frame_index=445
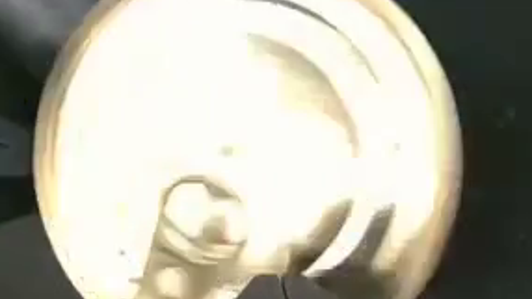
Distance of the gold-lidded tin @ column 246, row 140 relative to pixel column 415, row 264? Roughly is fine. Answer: ~0.04 m
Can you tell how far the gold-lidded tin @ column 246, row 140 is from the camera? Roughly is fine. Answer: Approximately 0.12 m.
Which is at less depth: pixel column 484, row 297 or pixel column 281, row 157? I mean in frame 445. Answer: Pixel column 281, row 157 is closest.
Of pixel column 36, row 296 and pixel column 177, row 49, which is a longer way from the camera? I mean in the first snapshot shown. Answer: Pixel column 36, row 296, it's more distant.
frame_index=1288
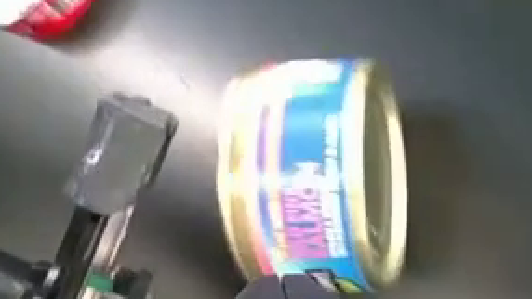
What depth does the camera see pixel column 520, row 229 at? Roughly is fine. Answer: Somewhere near 0.23 m.
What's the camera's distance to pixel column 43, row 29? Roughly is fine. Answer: It's about 0.34 m away.
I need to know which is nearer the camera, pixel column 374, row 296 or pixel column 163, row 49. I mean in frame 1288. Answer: Pretty sure it's pixel column 374, row 296.
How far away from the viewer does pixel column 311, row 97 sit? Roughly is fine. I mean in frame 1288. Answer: Somewhere near 0.20 m.
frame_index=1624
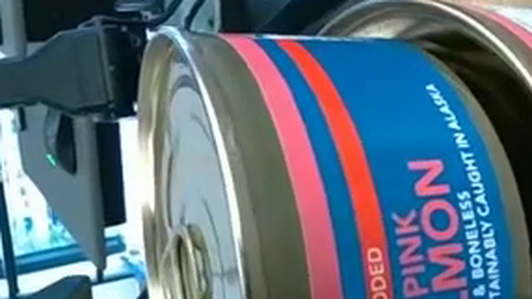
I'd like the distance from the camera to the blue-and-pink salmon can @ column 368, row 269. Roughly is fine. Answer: Somewhere near 0.08 m.
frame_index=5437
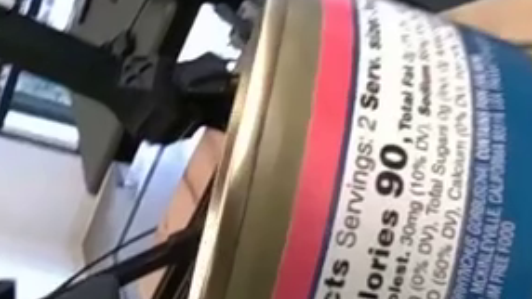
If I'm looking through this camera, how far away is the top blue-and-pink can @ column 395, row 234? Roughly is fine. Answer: The camera is 0.07 m from the top blue-and-pink can @ column 395, row 234.
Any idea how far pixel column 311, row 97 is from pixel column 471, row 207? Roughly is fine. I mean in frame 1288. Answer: Around 0.09 m.
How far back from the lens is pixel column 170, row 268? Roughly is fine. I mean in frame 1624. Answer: 0.11 m from the camera.
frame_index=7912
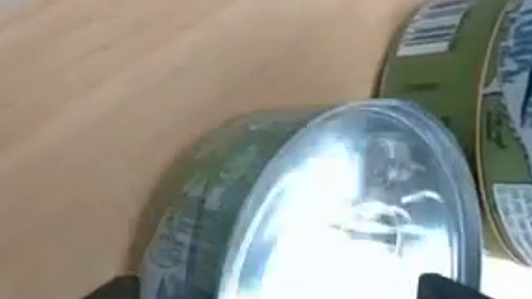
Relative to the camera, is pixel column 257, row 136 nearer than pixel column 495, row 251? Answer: yes
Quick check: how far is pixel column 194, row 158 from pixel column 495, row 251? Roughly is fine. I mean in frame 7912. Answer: The distance is about 0.09 m.
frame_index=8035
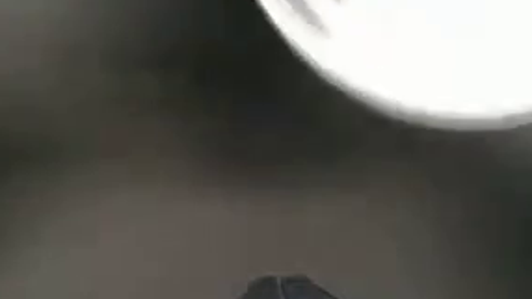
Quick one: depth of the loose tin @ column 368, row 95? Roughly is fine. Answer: Roughly 0.14 m.
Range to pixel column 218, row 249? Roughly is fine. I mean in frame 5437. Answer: 0.07 m.
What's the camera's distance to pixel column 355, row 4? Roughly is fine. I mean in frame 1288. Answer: Estimated at 0.27 m.
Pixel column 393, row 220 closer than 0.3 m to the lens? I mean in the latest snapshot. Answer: yes
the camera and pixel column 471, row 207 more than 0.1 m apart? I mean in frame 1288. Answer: yes
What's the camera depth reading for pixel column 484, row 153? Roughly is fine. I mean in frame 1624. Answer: Looks like 0.09 m.
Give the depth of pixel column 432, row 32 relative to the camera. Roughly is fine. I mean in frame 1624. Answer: 0.12 m.
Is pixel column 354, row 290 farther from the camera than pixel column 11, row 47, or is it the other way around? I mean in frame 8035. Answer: Pixel column 354, row 290 is deeper.
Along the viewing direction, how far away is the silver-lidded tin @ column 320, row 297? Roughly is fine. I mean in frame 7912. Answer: Roughly 0.12 m from the viewpoint.
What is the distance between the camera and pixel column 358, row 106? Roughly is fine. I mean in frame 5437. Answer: Approximately 0.08 m.
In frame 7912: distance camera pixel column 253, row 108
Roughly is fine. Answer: 0.15 m from the camera.
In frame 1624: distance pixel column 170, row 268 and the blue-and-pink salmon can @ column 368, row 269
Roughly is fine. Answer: Somewhere around 0.05 m.
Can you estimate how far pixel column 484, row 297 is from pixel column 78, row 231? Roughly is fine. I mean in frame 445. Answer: Close to 0.10 m.
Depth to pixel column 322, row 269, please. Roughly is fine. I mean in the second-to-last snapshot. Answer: The depth is 0.12 m.
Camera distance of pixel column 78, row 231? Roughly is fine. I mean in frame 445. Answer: Depth: 0.13 m.
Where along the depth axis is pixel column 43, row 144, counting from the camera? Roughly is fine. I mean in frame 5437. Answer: Its depth is about 3.41 m.
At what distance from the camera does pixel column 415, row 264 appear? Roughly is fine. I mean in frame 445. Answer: It's roughly 0.12 m from the lens.
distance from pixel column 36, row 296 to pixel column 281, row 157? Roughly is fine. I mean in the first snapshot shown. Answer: 0.11 m or so.
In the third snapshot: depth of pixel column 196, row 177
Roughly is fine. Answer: About 0.09 m.
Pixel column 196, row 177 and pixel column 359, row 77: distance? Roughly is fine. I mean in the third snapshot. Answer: That's roughly 0.03 m.
